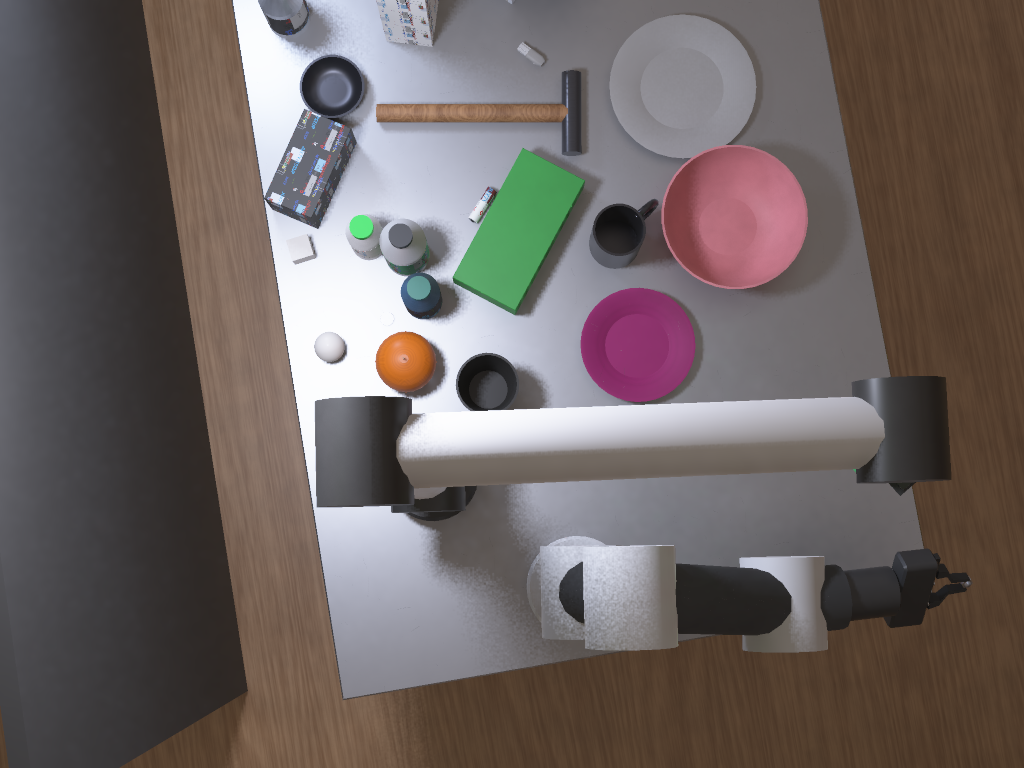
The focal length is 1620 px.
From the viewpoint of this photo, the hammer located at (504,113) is 2.16 metres away.
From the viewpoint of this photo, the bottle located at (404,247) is 2.03 metres away.
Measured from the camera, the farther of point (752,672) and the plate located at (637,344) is point (752,672).
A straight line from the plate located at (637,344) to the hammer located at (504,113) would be 0.35 metres long.
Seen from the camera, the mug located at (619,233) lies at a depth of 2.16 metres.
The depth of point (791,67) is 2.19 metres.
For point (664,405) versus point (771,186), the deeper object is point (771,186).
